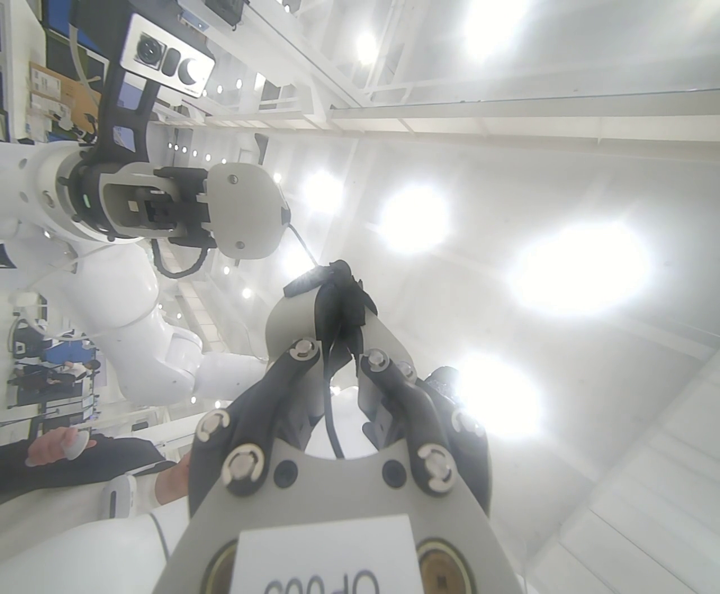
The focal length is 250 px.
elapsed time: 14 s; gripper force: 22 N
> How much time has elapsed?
14 s
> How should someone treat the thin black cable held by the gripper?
Gently, without kinking or yanking it
> Say which is nearer to the lens: the point at (307, 281) or the point at (499, 172).
The point at (307, 281).
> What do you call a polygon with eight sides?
An octagon
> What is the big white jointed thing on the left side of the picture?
A robot arm
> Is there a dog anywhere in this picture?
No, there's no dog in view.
